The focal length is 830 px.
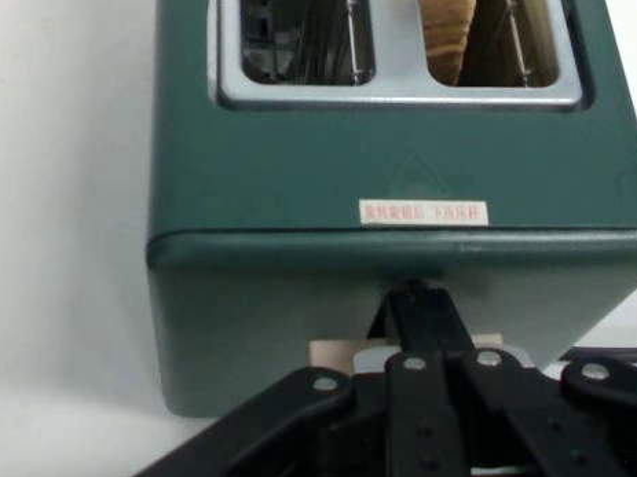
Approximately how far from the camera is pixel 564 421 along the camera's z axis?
0.404 feet

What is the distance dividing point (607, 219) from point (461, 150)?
0.038 m

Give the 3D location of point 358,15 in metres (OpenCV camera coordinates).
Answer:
(0.011, -0.063, 0.236)

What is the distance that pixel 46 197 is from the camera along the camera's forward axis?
1.192 ft

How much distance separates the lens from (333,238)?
191 millimetres

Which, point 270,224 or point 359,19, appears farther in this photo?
point 359,19

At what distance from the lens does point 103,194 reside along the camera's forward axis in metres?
0.367

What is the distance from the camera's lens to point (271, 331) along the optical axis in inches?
9.07

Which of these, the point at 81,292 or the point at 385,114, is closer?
the point at 385,114

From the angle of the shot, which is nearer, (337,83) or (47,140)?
(337,83)

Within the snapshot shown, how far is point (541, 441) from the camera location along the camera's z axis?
11.8 centimetres

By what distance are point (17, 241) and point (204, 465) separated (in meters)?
0.259

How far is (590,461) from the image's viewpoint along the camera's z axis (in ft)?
0.368

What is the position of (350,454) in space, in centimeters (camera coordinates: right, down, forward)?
(0.5, 3.7, 14.3)

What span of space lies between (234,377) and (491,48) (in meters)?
0.133

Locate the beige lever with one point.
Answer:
[339,353]

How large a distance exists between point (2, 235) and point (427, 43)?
20.9 cm

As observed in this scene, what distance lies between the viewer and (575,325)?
0.788 feet
